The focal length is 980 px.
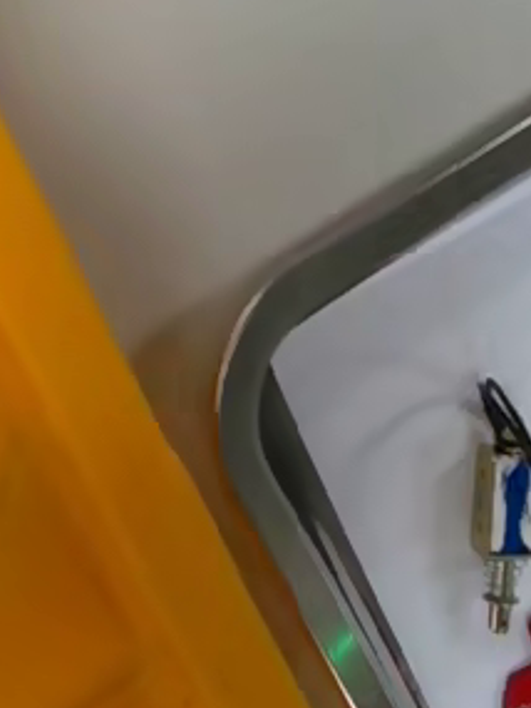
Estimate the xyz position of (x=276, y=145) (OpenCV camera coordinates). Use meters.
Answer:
(0.002, -0.051, 0.245)

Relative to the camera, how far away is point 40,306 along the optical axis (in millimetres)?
160

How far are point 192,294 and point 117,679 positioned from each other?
0.100 m

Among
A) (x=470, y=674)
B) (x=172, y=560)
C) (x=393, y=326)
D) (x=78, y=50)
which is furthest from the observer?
(x=470, y=674)

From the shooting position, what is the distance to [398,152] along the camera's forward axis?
0.260 metres

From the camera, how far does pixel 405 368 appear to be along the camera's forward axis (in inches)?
10.51

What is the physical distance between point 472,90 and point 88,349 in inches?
5.85

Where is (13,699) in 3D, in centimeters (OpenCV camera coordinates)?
(-6.3, 8.6, 23.6)

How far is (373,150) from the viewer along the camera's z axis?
0.841 ft

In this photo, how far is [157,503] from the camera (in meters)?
0.173

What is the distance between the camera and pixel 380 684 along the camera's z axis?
0.798 feet

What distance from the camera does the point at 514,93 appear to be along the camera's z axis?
272 mm

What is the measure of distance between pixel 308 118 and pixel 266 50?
2.0cm

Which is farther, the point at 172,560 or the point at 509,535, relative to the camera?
the point at 509,535

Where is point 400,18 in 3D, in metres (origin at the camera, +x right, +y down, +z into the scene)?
(0.034, -0.084, 0.255)

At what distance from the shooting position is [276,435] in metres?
0.250

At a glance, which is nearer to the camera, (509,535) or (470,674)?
(509,535)

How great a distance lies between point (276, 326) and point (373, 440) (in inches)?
2.35

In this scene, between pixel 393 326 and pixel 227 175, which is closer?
pixel 227 175

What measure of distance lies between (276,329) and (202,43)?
71 mm

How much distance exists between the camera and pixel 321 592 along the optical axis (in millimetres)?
233

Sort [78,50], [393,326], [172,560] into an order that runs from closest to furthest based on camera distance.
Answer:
[172,560], [78,50], [393,326]

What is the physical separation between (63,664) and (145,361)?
0.260ft
